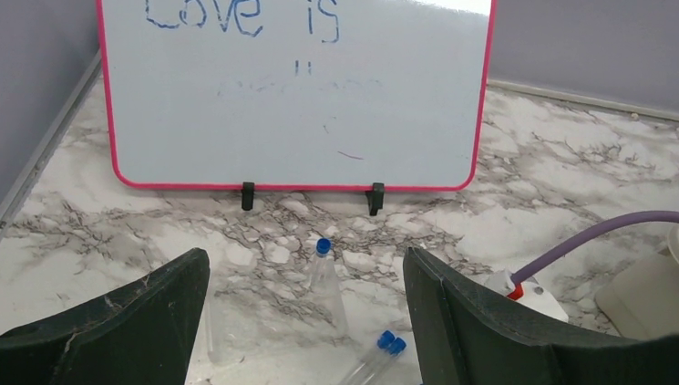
In camera coordinates, pixel (460,183) has a depth of 19 inches.
The distance from pixel (460,183) to pixel (517,51) is 12 inches.
Of pixel (74,267) and pixel (517,51), the shallower in depth is pixel (74,267).
